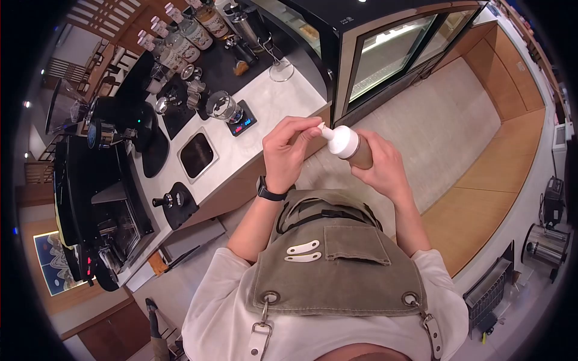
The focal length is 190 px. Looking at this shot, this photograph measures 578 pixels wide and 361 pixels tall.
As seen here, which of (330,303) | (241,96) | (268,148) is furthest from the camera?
(241,96)

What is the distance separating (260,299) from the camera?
19.6cm

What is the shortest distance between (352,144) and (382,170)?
7.5 cm

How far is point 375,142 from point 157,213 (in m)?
0.883

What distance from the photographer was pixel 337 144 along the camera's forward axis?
301 mm

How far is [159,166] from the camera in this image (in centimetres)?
65.7

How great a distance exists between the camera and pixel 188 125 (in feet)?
2.059

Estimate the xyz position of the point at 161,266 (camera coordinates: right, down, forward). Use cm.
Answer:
(-80.7, 50.5, 80.7)

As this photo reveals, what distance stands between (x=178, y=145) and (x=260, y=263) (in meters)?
0.628

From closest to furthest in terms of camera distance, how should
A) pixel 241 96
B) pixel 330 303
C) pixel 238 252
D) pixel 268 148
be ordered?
pixel 330 303
pixel 268 148
pixel 238 252
pixel 241 96

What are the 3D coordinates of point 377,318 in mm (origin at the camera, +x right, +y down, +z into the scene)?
(93, 157, 155)

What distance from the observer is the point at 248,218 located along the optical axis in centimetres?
35.8

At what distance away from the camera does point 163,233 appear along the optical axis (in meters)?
0.674

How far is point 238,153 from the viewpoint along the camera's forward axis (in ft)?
1.953

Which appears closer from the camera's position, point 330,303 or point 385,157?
point 330,303

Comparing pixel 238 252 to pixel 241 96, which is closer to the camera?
pixel 238 252

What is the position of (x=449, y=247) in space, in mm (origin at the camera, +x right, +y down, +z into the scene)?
(753, 324, 637)

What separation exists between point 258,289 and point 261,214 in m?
0.158

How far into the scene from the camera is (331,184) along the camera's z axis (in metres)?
1.467

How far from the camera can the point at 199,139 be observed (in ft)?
2.030

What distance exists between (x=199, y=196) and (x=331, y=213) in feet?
1.605

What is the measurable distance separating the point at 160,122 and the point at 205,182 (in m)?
0.403
